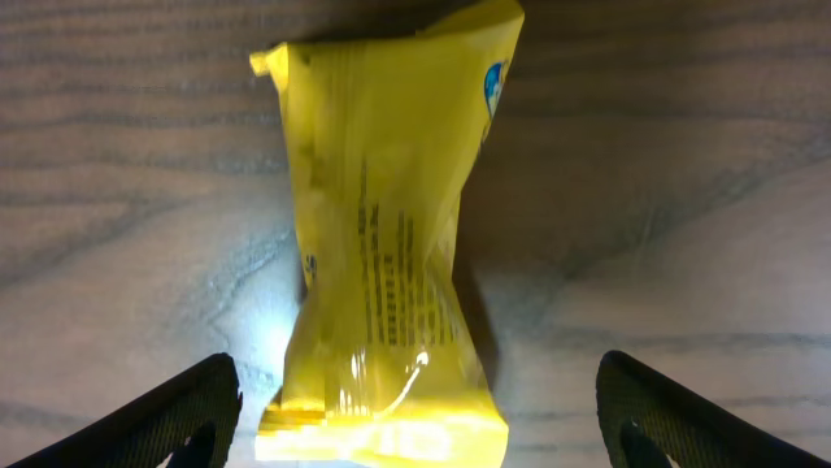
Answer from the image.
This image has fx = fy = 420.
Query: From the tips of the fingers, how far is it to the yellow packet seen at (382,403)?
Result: 0.007 metres
